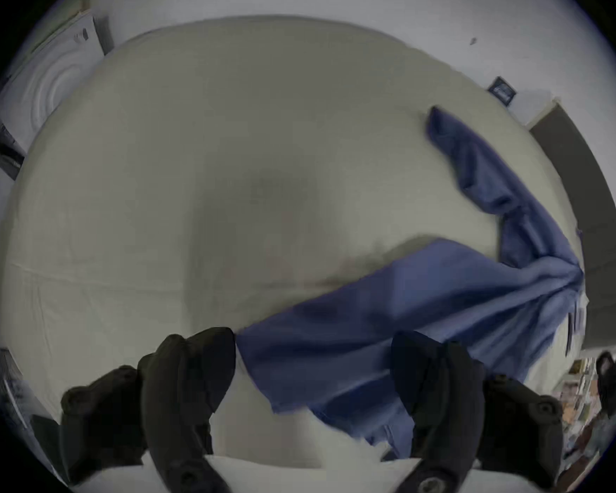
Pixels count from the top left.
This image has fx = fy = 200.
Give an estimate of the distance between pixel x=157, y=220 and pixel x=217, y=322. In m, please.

Around 0.096 m

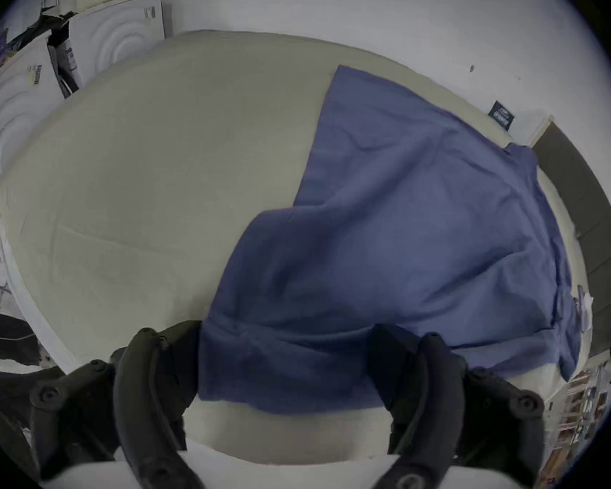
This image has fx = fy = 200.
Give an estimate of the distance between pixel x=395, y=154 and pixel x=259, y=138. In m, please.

Around 0.134 m

